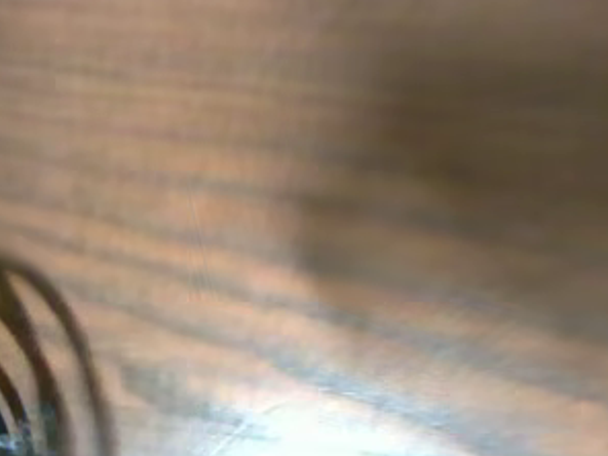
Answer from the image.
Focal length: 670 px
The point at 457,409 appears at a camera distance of 16 centimetres.
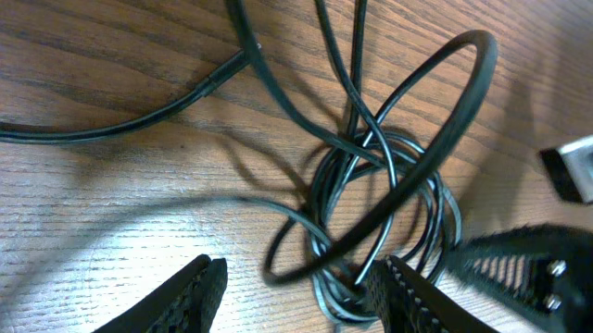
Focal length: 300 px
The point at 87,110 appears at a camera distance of 11 centimetres.
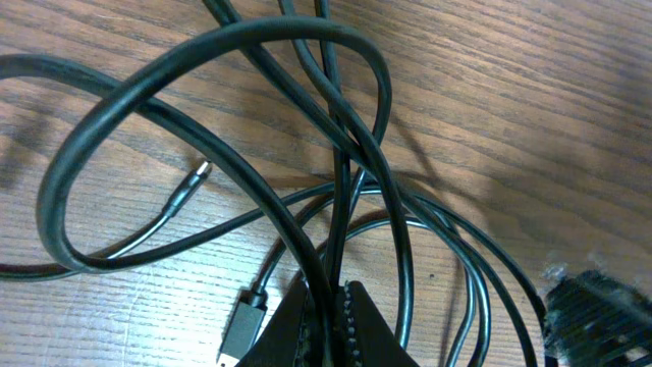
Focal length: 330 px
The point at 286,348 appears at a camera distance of 6 centimetres.
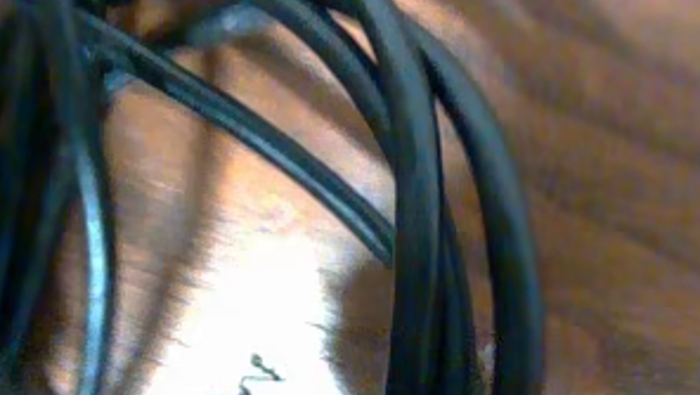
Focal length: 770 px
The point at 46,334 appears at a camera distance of 13 centimetres.
